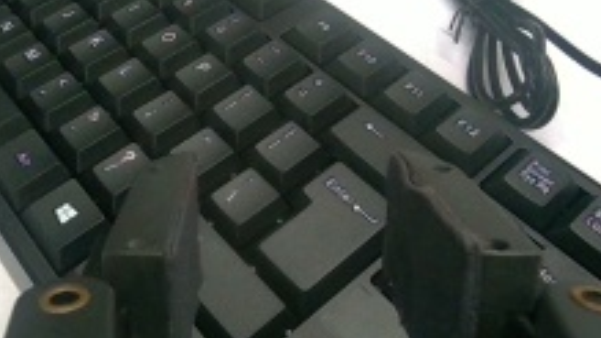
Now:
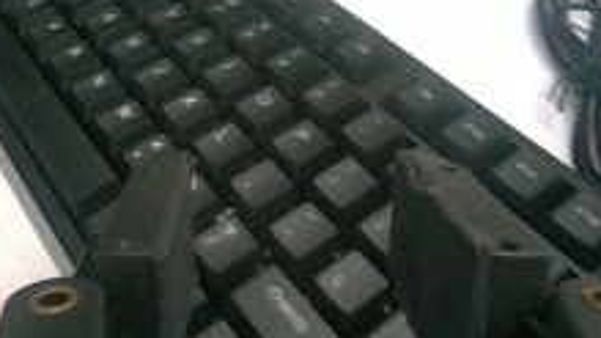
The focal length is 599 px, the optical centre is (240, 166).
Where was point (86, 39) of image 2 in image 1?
out of view
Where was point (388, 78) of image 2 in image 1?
[289, 14]
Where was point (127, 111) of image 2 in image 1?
[33, 53]
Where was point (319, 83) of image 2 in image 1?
[222, 20]
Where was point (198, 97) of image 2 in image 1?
[104, 37]
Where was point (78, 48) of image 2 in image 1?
out of view
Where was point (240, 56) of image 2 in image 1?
out of view
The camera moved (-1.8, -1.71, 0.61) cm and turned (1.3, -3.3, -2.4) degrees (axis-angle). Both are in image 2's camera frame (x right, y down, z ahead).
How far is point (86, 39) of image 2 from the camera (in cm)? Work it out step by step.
In image 1: out of view, so can't triangulate
Depth by eye ≈ 22.2 cm
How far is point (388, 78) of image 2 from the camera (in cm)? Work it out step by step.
In image 1: (289, 14)
Lens distortion: small
Without the rotation = (289, 14) rotated by (-1.3, 3.3, 2.4) degrees = (330, 30)
Shift in x = 330 - 388 = -58 px
Pixels from centre = 330 - 240 = 90 px
Depth = (focal length × move right - pixels from centre × move ahead) / shift = (599 × (-1.8) - 90 × 0.61) / (-58) = (-1078.2 - 54.9) / (-58) = -1133.1 / (-58) = 19.5 cm
